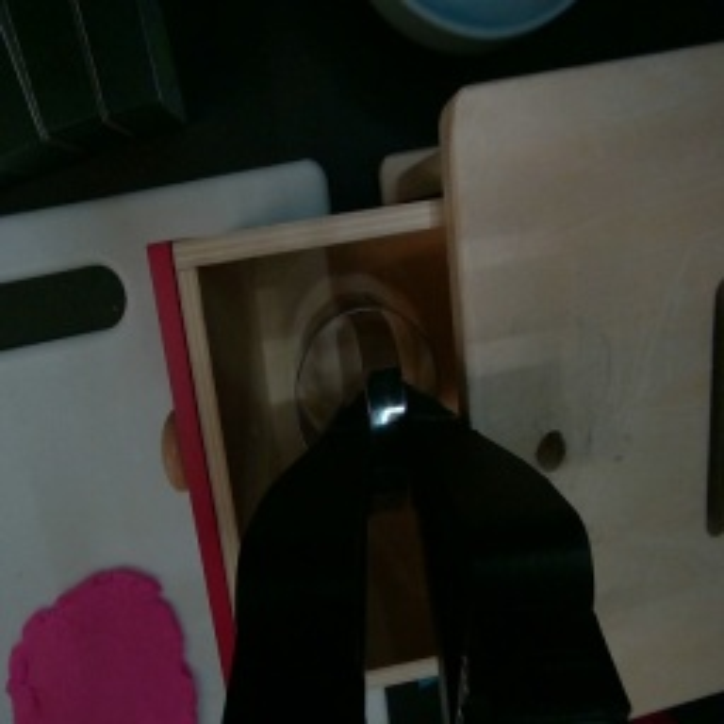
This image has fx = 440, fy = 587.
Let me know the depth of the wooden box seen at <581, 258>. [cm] 12 cm
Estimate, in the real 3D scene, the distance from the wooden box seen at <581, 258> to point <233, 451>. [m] 0.11 m
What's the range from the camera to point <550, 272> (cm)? 12 cm
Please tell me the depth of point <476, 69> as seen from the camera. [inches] 9 in
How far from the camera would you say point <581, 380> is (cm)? 12 cm
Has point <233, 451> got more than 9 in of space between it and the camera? no
